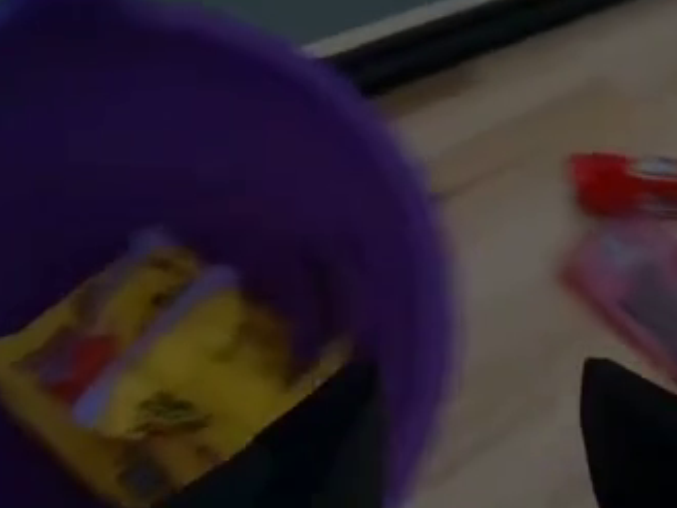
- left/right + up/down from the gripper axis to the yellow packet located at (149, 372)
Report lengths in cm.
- 10 centimeters left, then 5 centimeters down
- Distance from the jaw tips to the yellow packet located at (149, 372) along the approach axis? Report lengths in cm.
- 9 centimeters
